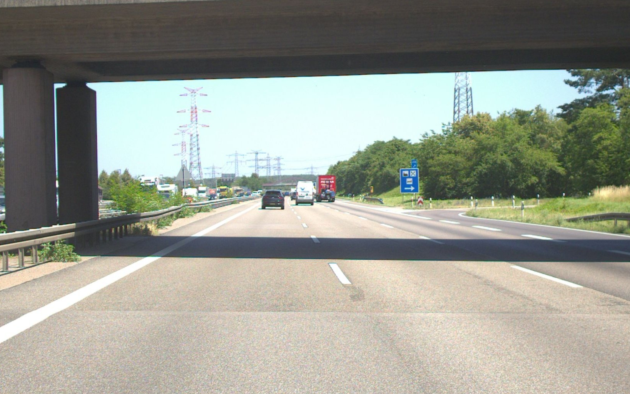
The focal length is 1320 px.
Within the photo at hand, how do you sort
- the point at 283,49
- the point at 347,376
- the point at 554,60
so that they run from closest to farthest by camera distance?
the point at 347,376, the point at 283,49, the point at 554,60

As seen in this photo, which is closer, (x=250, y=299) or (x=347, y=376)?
(x=347, y=376)

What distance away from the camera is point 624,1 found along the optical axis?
95.4ft

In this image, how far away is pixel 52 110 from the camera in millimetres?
31194

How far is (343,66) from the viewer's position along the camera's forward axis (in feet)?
124

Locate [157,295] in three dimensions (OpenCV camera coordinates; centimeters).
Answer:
(-229, 142, 1913)

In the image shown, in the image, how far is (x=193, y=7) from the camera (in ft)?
96.1

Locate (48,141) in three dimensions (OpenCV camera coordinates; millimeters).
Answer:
(-6276, -1283, 31098)

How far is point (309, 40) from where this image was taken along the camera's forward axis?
99.5ft

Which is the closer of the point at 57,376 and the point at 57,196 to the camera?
the point at 57,376

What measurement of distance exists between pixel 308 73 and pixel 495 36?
943 cm

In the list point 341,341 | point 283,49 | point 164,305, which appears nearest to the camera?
point 341,341

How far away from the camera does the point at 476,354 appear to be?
12.6 meters

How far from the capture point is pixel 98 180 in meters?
38.7

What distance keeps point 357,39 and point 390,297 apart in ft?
38.8

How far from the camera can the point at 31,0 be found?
28882 millimetres

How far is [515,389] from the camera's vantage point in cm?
1037

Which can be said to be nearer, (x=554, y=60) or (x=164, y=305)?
(x=164, y=305)

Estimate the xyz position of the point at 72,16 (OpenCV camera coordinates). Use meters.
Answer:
(-5.53, -4.07, 30.05)

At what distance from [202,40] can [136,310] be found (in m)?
14.6

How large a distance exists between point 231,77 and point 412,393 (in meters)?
29.7

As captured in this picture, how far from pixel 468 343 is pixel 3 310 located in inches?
248

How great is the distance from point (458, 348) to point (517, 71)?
2671 centimetres
